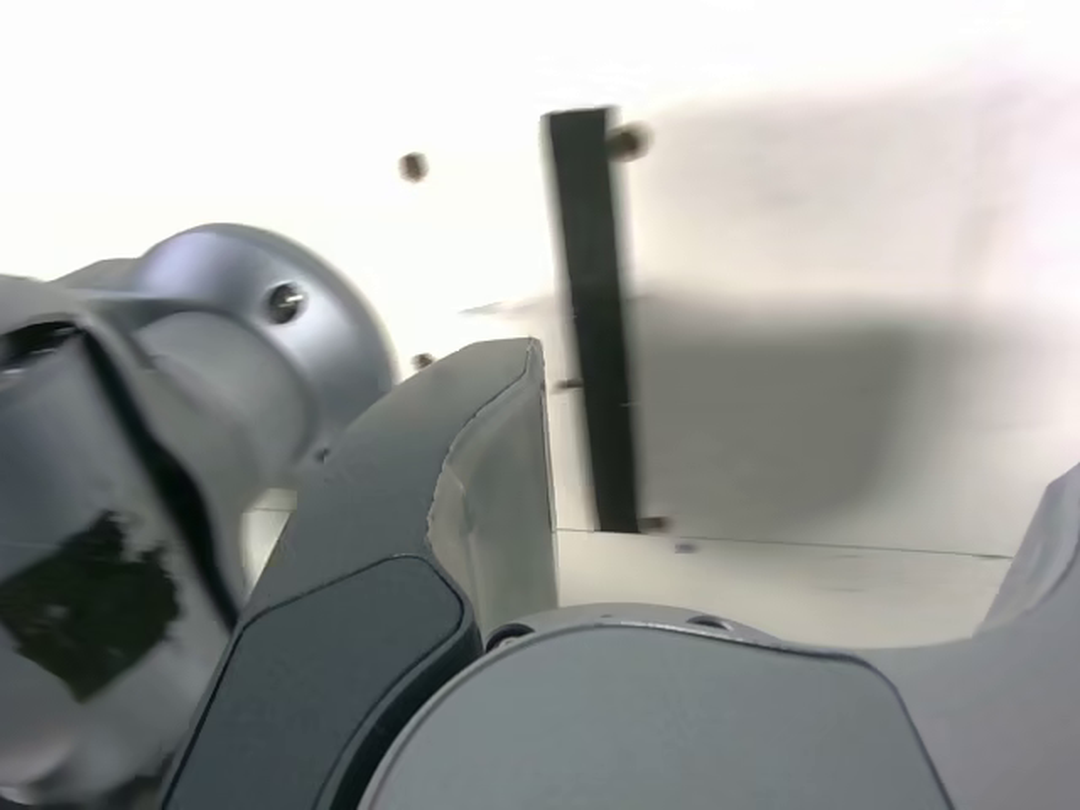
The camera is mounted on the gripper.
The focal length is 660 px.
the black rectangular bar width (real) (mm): 15
